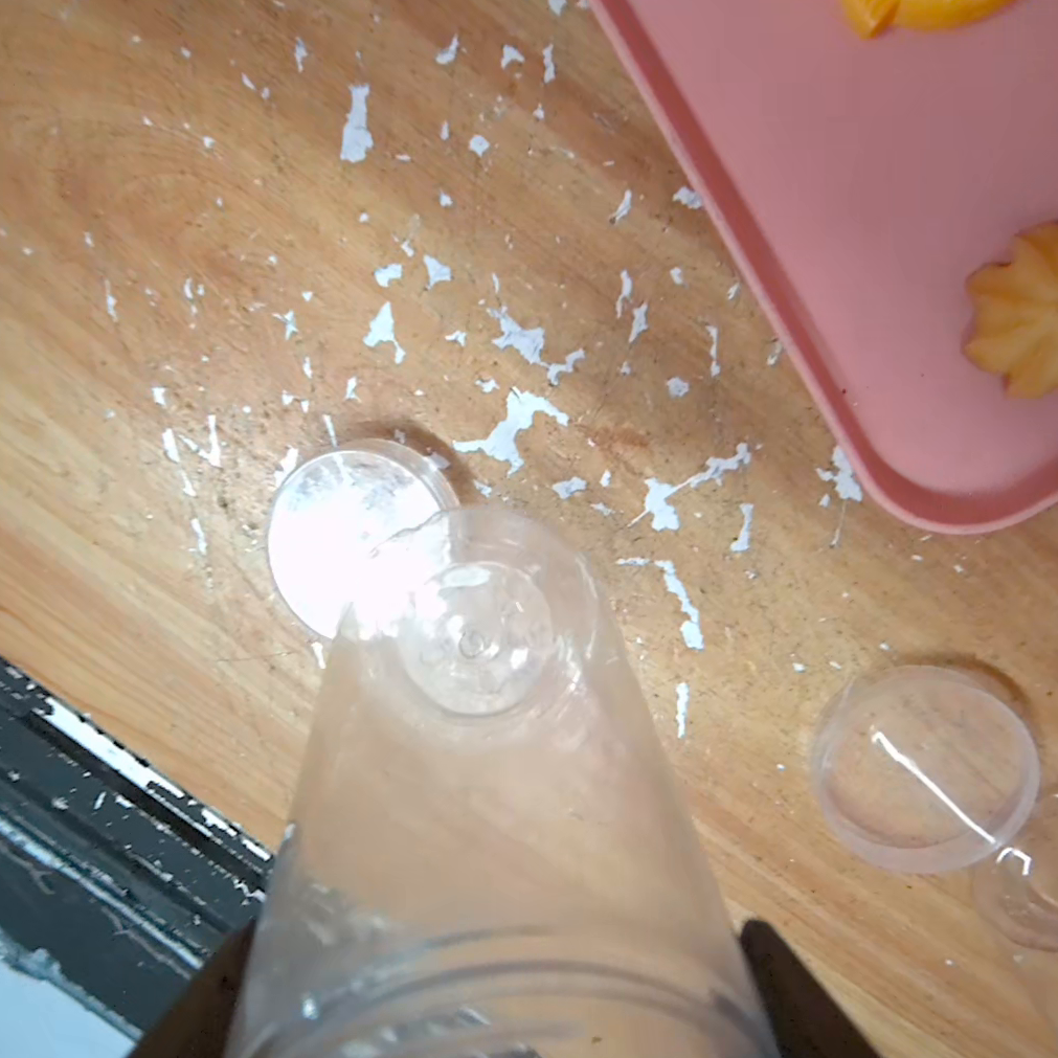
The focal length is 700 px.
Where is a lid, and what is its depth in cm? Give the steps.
Position in the image: (925, 762)
Endpoints: (925, 666), (925, 872)
Span in pixels = 872 − 666 = 206 px
True span ≈ 7.1 cm
Depth = focal length × true span ÷ span in pixels = 700 × 7.1 ÷ 206 = 24.1 cm
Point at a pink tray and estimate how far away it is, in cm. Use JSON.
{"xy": [870, 160], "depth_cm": 19.2}
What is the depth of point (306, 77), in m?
0.21
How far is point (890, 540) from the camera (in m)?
0.22
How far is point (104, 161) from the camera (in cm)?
22.4
